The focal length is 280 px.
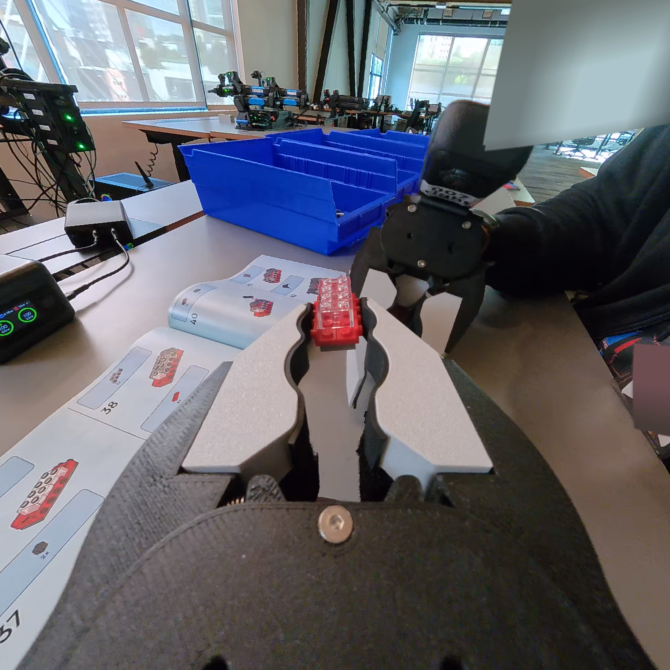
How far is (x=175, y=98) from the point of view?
9.518ft

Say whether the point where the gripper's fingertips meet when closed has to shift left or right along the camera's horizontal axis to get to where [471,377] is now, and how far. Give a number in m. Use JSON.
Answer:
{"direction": "right", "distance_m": 0.123}

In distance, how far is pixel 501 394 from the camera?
240mm

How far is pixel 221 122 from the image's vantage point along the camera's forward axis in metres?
2.390

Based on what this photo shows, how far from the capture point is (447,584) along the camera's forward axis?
0.043 metres

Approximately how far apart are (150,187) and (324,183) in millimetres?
1898

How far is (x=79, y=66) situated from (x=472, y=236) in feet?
11.213

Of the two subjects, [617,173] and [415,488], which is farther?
[617,173]

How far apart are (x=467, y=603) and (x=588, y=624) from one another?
0.063ft

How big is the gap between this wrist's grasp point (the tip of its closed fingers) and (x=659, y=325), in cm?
30.4

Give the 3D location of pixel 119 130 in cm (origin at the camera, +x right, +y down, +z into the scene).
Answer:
(-181.1, -172.0, 236.2)

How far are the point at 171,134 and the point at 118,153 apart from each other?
2.258ft

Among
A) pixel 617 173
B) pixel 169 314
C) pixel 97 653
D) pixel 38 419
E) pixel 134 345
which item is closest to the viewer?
pixel 97 653

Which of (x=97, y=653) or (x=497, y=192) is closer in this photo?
(x=97, y=653)

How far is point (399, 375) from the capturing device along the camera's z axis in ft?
0.290

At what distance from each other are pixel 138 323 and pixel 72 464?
14.1 centimetres

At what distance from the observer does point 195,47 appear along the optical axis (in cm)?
293.8

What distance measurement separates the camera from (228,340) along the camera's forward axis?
0.255 m

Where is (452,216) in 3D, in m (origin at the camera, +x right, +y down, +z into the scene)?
(0.085, -0.086, 0.204)

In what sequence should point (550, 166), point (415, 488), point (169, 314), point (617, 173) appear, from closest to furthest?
point (415, 488) → point (169, 314) → point (617, 173) → point (550, 166)

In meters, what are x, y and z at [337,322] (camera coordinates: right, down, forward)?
(0.001, -0.006, 0.126)

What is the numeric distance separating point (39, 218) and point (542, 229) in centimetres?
240.6

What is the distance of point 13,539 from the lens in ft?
0.467

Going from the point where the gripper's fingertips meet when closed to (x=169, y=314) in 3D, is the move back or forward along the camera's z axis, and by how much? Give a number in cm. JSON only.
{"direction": "forward", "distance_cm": 11.1}

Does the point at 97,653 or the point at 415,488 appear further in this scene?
the point at 415,488

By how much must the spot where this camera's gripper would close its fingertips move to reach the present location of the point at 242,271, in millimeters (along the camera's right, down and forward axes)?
(-119, -65, 208)

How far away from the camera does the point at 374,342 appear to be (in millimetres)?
103
